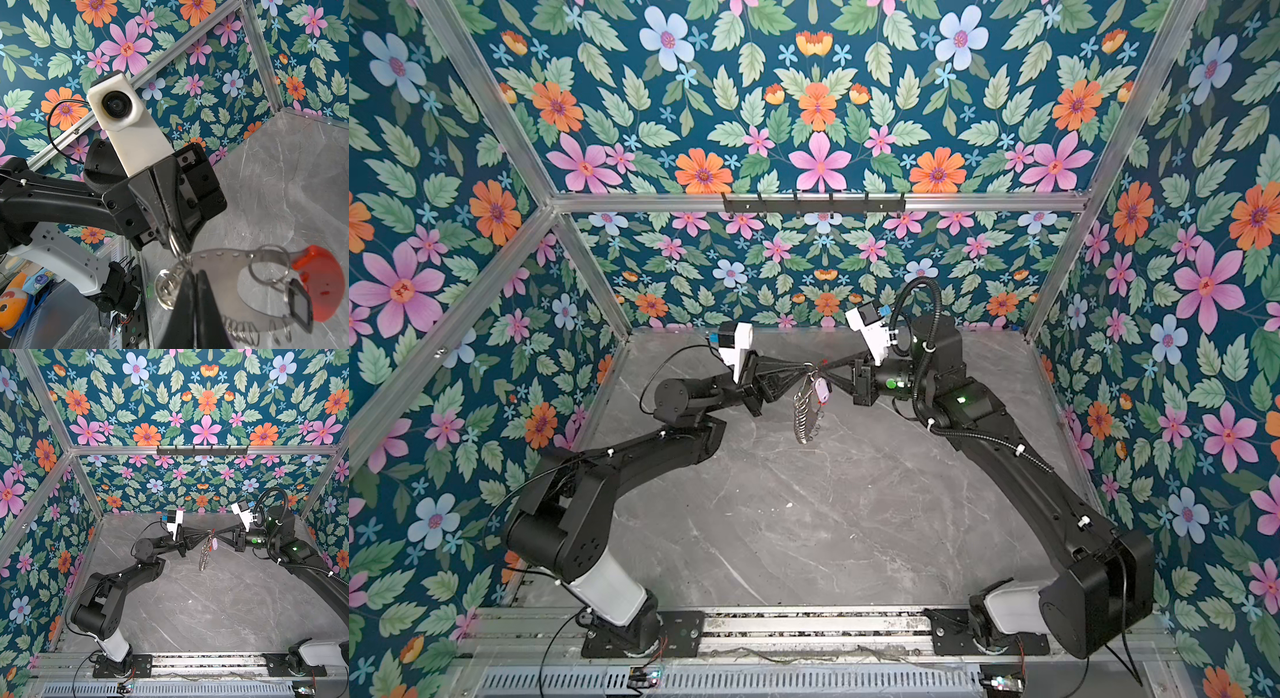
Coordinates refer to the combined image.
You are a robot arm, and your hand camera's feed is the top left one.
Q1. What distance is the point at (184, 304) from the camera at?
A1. About 7.2 centimeters from the camera.

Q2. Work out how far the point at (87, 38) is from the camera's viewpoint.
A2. Its depth is about 56.5 centimeters.

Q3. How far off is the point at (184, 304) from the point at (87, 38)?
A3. Around 68.1 centimeters, point to point.

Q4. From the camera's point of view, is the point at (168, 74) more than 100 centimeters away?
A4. No.

